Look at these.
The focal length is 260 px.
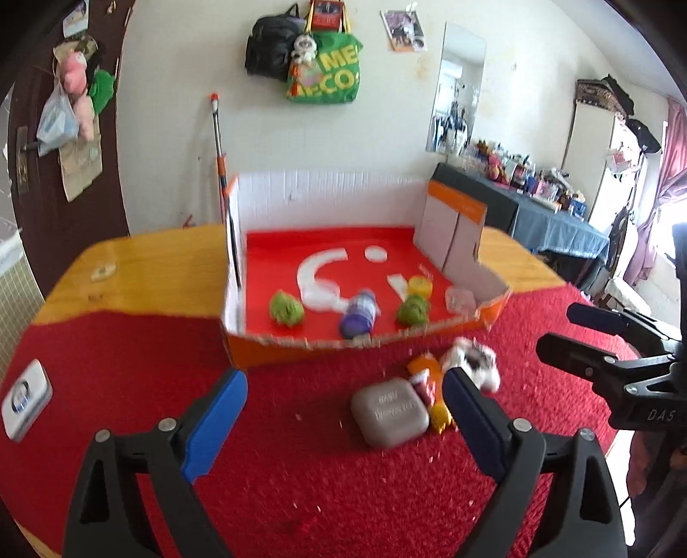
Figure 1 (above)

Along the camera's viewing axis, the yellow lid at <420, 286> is 28.6 centimetres out.
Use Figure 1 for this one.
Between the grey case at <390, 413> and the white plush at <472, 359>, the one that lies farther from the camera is the white plush.
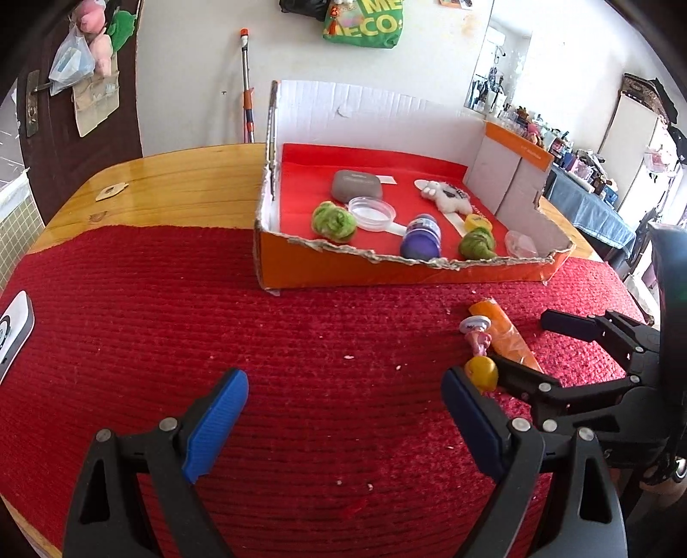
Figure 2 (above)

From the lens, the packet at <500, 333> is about 15.1 centimetres away.
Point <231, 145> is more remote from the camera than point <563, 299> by 13.3 centimetres.
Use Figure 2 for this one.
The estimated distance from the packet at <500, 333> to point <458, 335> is 3.1 centimetres.
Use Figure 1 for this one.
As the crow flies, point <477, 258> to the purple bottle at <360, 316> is 17.7 centimetres.
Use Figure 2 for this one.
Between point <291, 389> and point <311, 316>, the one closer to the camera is point <291, 389>.
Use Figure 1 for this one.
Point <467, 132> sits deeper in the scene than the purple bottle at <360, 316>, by 97.2 centimetres.
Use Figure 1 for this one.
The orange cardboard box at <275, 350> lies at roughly 18.0 centimetres from the camera.
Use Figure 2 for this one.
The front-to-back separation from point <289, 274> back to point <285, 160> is 12.4 centimetres.
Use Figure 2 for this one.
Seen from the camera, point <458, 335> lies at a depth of 15.6 centimetres.
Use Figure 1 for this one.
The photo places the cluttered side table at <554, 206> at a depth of 93.6 centimetres.
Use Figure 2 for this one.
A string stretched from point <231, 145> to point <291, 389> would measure 38.8 centimetres.
